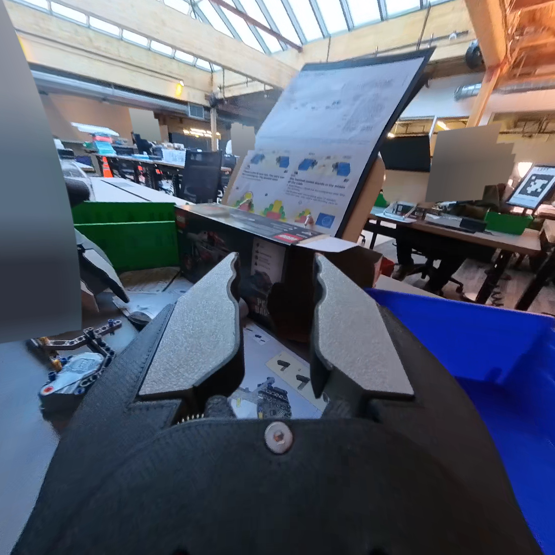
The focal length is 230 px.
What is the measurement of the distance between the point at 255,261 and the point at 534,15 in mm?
6668

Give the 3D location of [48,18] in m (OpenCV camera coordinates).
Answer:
(-4.432, -5.019, 4.505)

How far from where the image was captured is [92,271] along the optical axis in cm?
35.4

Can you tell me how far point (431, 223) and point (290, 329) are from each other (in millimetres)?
1529

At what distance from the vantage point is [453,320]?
0.278 metres

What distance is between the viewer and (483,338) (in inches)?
11.01

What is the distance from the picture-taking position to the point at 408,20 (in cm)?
494.7

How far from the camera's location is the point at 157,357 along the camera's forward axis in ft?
0.234

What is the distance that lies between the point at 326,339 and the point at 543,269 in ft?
6.429

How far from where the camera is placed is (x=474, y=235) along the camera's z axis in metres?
1.258

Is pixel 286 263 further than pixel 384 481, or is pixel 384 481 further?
pixel 286 263

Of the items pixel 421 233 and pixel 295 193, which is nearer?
pixel 295 193

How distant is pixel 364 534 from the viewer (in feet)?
0.125

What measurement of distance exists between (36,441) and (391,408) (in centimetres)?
28.9

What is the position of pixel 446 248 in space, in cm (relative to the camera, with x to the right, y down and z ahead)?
(101.8, -17.3, 140.2)

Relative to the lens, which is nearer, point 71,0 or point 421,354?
point 421,354

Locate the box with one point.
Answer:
[244, 258]

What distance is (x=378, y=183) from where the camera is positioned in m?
0.379
